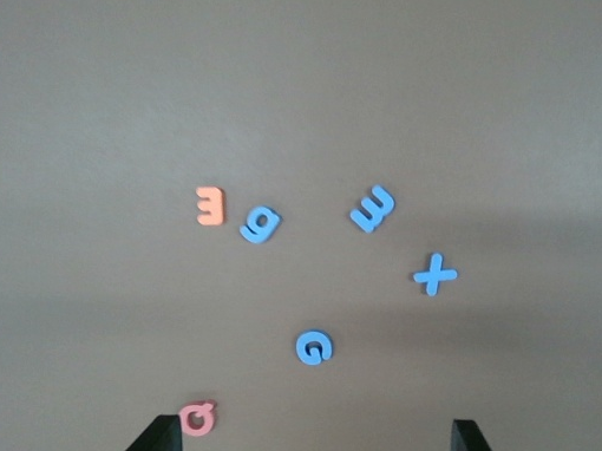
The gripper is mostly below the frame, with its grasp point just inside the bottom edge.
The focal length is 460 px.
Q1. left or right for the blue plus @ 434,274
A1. right

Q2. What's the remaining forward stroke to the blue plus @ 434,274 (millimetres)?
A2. 244 millimetres

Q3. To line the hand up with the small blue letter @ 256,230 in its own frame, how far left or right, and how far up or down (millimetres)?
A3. 68 millimetres left, 74 millimetres up

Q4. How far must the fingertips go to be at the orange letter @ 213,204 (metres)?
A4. 0.278 metres

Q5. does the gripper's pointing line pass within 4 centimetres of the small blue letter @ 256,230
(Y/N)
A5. N

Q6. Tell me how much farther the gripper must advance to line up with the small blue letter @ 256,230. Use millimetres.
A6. 240 millimetres

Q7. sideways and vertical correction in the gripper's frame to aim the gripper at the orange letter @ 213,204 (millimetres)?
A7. 105 millimetres left, 96 millimetres up

